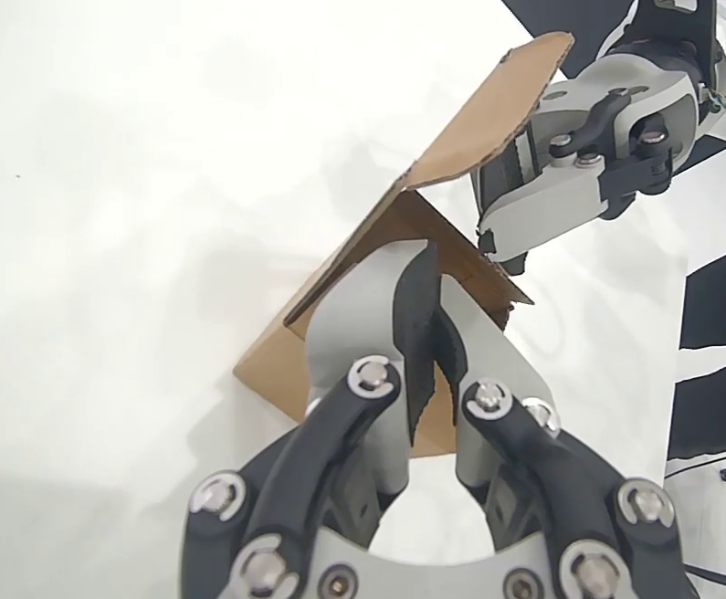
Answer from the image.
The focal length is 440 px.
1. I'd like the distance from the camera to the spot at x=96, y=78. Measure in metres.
It's roughly 0.237 m from the lens.
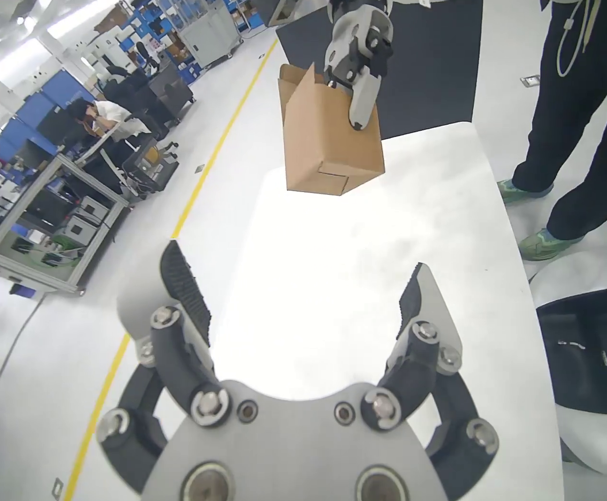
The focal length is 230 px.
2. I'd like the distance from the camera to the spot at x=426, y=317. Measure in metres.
It's roughly 0.091 m from the lens.
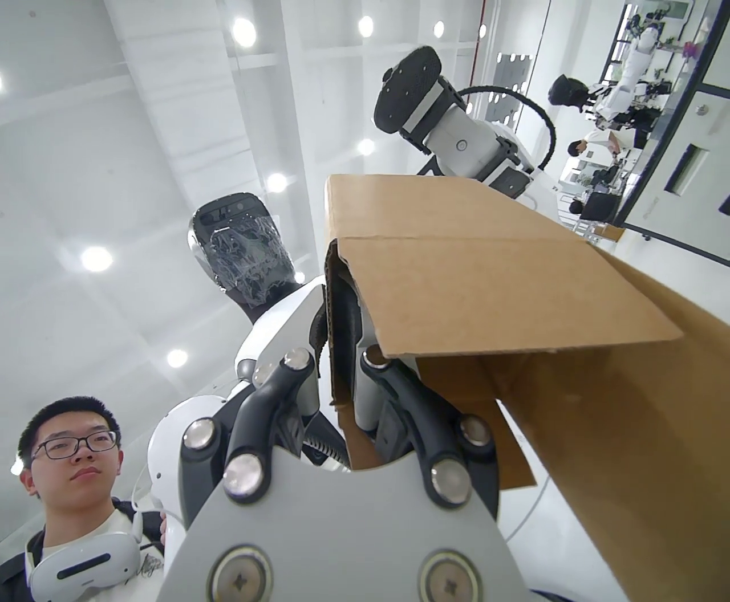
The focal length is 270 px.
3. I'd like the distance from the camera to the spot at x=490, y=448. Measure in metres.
It's roughly 0.061 m from the lens.
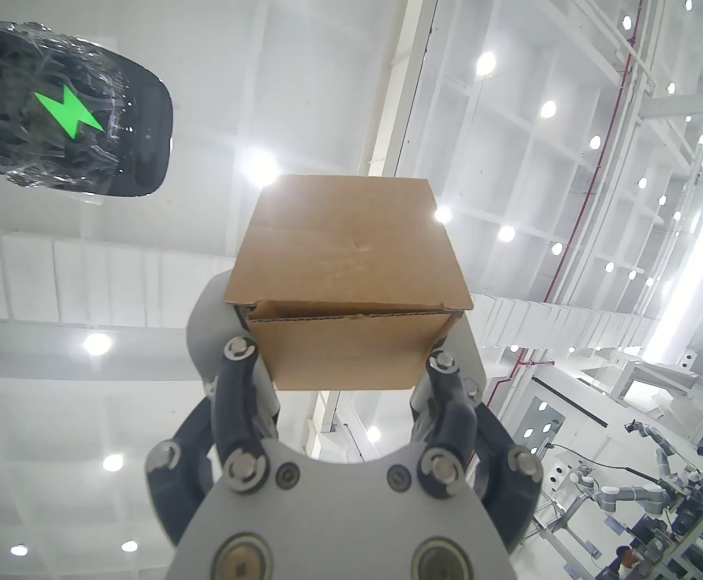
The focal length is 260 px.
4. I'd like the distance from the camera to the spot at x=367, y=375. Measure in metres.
It's roughly 0.123 m from the lens.
